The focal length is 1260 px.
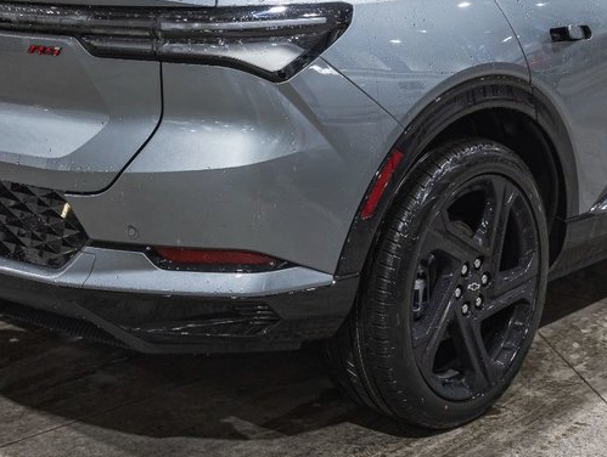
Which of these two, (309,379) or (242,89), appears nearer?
(242,89)

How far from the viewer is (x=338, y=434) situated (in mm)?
3370

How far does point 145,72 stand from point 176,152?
19cm

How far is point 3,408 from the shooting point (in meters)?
3.55

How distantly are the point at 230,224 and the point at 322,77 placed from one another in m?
0.39

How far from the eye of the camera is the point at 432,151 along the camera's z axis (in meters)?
3.15

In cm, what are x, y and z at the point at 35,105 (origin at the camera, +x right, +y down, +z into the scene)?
(-62, -29, 293)

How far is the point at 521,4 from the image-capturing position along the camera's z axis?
3320 mm

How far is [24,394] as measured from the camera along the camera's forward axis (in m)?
3.65

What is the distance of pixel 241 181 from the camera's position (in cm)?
276

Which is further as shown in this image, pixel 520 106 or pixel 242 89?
pixel 520 106

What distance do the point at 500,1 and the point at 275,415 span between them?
1275 mm

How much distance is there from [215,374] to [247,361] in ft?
0.44

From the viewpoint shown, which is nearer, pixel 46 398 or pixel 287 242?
pixel 287 242

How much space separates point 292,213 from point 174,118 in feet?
1.11

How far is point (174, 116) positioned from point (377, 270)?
0.64m

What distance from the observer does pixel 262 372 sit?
12.4 ft

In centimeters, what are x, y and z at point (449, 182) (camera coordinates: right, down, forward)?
(36, -11, 313)

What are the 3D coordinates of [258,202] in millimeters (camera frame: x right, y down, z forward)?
(-99, -58, 2785)

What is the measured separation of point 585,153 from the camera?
3594 millimetres

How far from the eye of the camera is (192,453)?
10.7 feet
